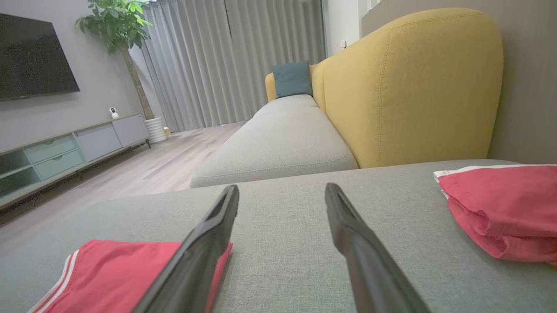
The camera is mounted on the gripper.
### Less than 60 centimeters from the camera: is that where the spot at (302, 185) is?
Yep.

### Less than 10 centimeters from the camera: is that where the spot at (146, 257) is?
Nope.

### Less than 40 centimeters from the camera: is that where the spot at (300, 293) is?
Yep.

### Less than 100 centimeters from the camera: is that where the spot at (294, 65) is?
Nope.

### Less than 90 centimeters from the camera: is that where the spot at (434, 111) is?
Yep.

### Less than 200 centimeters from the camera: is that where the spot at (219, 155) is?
Yep.

